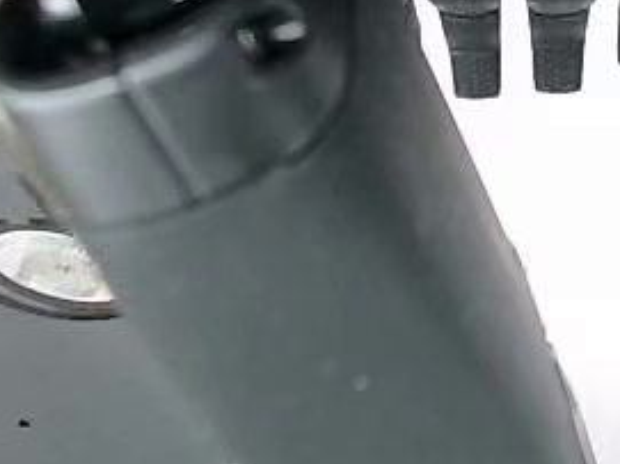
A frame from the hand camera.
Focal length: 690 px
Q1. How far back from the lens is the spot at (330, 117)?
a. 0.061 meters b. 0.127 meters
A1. a

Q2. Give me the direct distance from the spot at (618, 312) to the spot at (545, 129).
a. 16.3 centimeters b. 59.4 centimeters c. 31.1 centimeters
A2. a

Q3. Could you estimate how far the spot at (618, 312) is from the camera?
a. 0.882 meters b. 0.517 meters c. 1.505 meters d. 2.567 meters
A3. b

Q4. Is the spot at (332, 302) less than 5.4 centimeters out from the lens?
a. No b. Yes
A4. a

